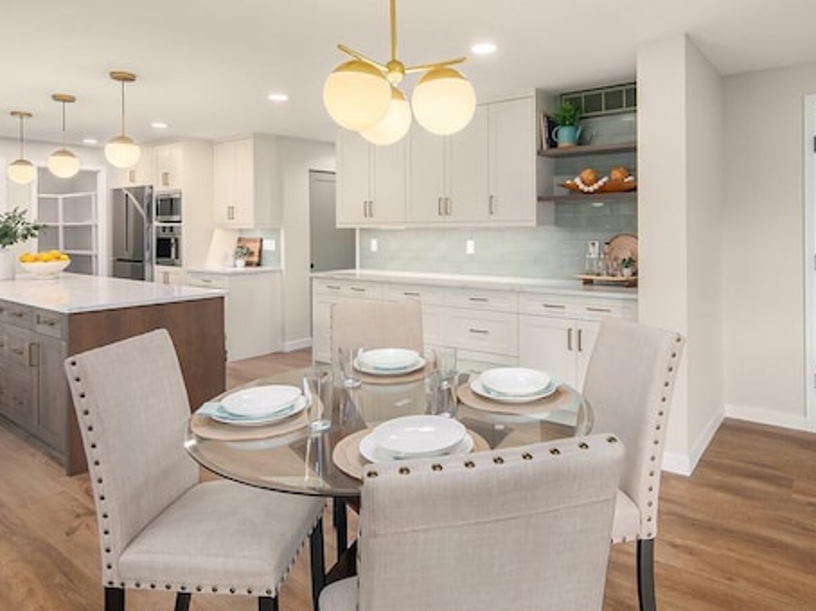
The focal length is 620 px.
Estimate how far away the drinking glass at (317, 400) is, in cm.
196.5
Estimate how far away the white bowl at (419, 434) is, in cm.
154.8
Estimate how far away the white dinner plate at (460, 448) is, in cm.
149.4
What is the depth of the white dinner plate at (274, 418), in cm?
178.7
